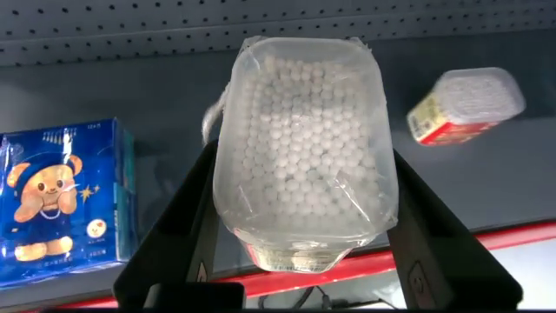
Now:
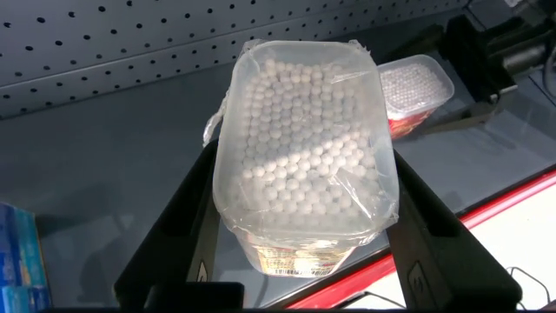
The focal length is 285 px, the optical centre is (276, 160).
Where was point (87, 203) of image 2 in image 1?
[172, 141]
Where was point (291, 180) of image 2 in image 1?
moved
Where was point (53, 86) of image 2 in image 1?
[164, 40]
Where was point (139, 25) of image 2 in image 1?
out of view
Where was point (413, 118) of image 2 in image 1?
[473, 127]
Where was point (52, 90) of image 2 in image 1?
[162, 44]
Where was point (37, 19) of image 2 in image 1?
out of view
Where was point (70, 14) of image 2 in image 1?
out of view
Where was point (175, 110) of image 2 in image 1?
hidden
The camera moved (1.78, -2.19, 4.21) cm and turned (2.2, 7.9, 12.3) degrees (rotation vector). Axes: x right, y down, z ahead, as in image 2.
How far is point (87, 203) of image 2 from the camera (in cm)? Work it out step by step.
Same point in image 1: (172, 141)
Lens distortion: small
With the camera's turn undone = (172, 141) rotated by (-2.2, -7.9, -12.3) degrees = (125, 179)
Shift in x = 125 - 87 = 38 px
Pixels from centre = 125 - 276 = -151 px
Depth = (focal length * move right - pixels from centre * move ahead) / shift = (285 * 1.78 - (-151) * 4.21) / 38 = (507.3 - (-635.71)) / 38 = 1143.01 / 38 = 30.1 cm
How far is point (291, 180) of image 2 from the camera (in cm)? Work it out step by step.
Same point in image 1: it moved, so can't triangulate
Depth ≈ 9.8 cm
